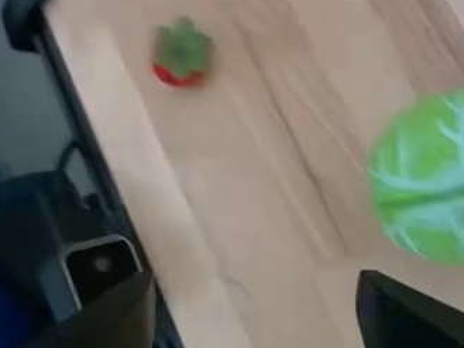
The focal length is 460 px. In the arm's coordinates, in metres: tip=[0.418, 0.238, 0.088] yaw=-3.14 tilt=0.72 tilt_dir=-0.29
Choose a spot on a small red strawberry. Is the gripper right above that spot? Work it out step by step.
Small red strawberry: at (182, 42)
Going straight down, the gripper lands at: (385, 231)
Offset right in the picture ~ -0.091 m
Offset up in the picture ~ 0.078 m
Picture right, in the arm's axes = (cos(yaw), sin(yaw)) = (cos(-3.14), sin(-3.14)) = (-1.000, -0.002)
Picture up, in the arm's axes = (-sin(yaw), cos(yaw)) = (0.002, -1.000)
Move = offset right * picture right + offset up * picture up = -0.091 * (-1.000, -0.002) + 0.078 * (0.002, -1.000) = (0.091, -0.078) m
New position = tip + move = (0.418, 0.238) + (0.091, -0.078) = (0.509, 0.160) m
Distance to move = sqrt(0.091**2 + (-0.078)**2) = 0.120 m
Lined up (within 0.02 m)? 0.120 >= 0.02, so no
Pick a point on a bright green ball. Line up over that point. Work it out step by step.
Bright green ball: at (457, 159)
Going straight down, the gripper lands at: (385, 231)
Offset right in the picture ~ 0.031 m
Offset up in the picture ~ 0.031 m
Picture right, in the arm's axes = (cos(yaw), sin(yaw)) = (cos(-3.14), sin(-3.14)) = (-1.000, -0.002)
Picture up, in the arm's axes = (-sin(yaw), cos(yaw)) = (0.002, -1.000)
Move = offset right * picture right + offset up * picture up = 0.031 * (-1.000, -0.002) + 0.031 * (0.002, -1.000) = (-0.031, -0.031) m
New position = tip + move = (0.418, 0.238) + (-0.031, -0.031) = (0.387, 0.207) m
Distance to move = sqrt((-0.031)**2 + (-0.031)**2) = 0.044 m
Lined up to begin with (within 0.02 m)? 0.044 >= 0.02, so no
